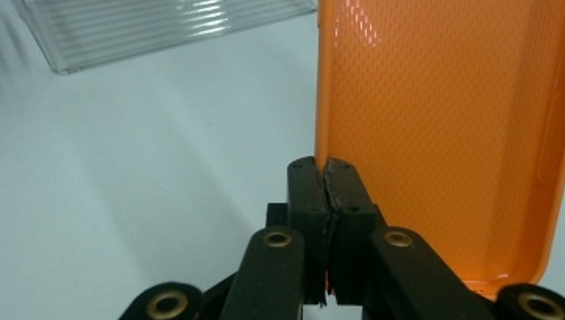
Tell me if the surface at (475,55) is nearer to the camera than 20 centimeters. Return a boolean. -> true
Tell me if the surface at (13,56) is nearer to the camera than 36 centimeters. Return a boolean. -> true
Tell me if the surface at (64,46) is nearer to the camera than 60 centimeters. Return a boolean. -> true
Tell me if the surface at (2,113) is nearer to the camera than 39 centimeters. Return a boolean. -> true
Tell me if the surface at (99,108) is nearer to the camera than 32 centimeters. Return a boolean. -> true
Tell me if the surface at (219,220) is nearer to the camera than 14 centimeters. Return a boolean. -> false
